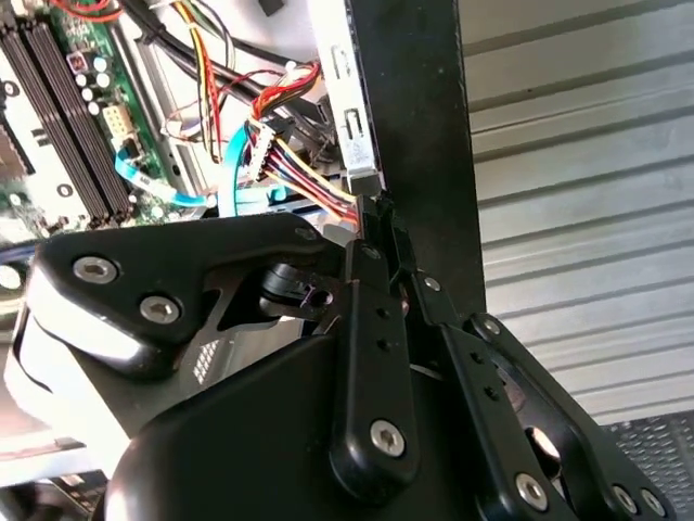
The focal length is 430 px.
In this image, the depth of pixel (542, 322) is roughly forty-two centimetres.
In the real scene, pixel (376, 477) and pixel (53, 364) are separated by six centimetres, point to point.
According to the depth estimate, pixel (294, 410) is seven centimetres from the camera.
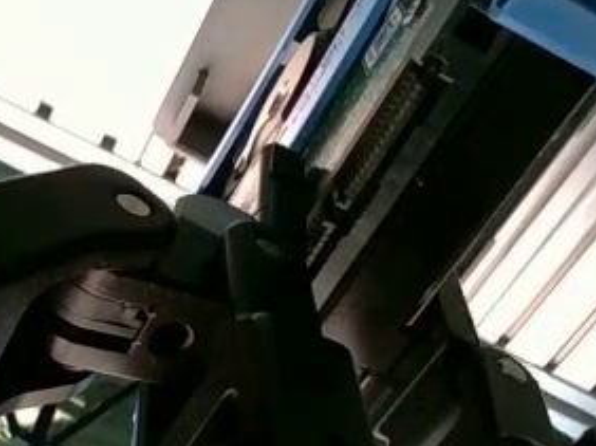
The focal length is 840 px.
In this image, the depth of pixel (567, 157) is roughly forty-nine centimetres.
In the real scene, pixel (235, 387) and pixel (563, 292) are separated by forty-seven centimetres, point to point.
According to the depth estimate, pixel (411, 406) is thirteen centimetres from the camera.
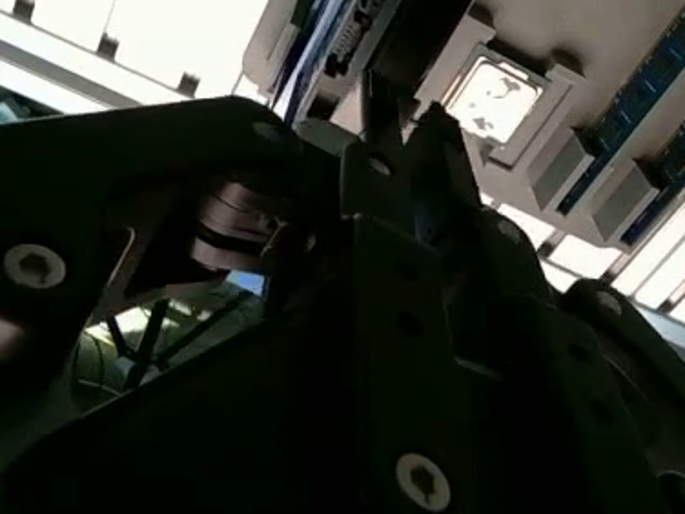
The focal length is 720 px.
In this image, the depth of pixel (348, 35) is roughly sixteen centimetres.
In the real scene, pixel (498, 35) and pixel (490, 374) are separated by twenty-four centimetres, point to point.
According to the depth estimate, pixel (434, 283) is nine centimetres from the camera.
